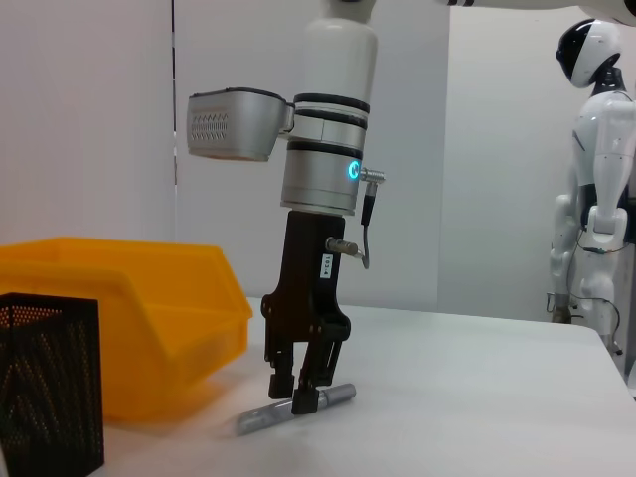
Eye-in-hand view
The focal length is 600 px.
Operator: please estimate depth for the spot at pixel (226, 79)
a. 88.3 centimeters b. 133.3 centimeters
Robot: a
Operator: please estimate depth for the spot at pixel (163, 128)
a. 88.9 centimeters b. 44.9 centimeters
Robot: a
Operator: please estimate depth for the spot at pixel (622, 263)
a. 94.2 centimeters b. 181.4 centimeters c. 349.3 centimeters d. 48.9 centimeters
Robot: b
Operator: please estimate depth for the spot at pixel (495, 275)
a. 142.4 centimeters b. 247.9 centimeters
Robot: b
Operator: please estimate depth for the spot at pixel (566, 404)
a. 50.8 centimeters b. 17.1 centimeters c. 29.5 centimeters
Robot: a
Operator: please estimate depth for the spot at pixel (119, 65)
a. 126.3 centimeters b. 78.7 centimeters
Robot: b
